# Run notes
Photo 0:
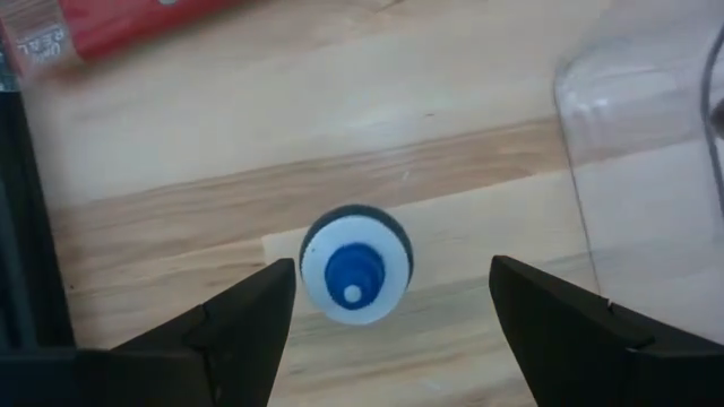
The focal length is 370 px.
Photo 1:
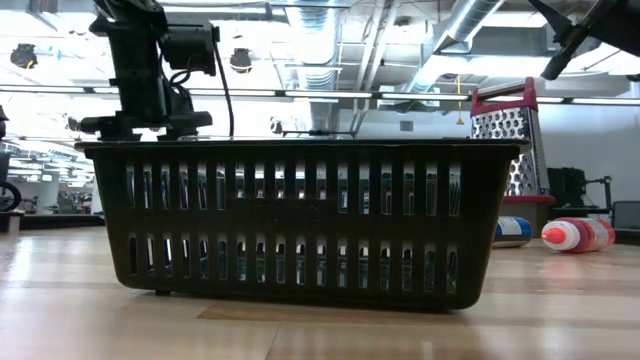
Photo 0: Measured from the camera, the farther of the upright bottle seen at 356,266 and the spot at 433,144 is the spot at 433,144.
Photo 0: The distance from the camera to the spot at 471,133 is nineteen centimetres.
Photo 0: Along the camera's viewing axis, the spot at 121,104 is nineteen centimetres out.
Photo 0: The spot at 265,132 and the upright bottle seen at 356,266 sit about eleven centimetres from each other.
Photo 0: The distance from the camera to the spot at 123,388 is four centimetres.
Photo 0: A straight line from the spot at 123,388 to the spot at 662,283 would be twenty-three centimetres long.
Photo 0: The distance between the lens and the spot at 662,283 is nineteen centimetres.
